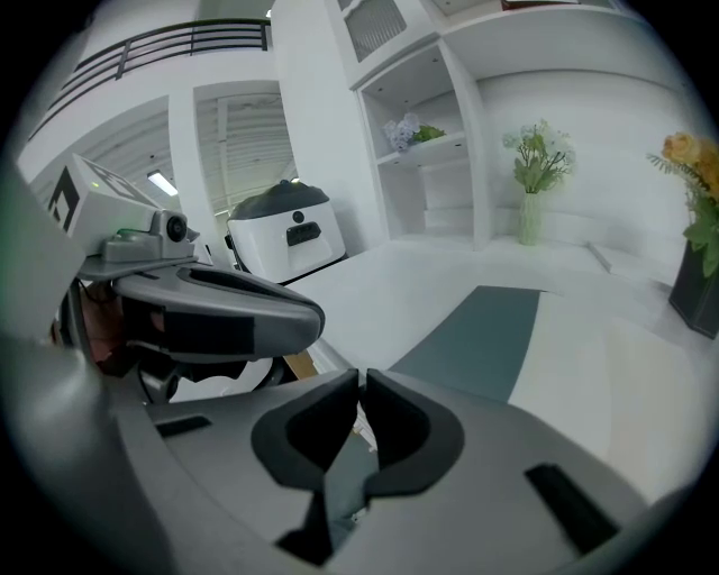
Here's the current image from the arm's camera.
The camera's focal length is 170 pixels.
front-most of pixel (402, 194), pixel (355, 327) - pixel (355, 327)
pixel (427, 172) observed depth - 55 centimeters
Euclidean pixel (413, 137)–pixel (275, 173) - 543 centimeters
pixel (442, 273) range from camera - 30 centimeters
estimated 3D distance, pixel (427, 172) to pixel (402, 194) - 17 centimeters
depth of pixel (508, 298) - 18 centimeters
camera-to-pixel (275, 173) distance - 407 centimeters
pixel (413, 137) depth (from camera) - 32 centimeters
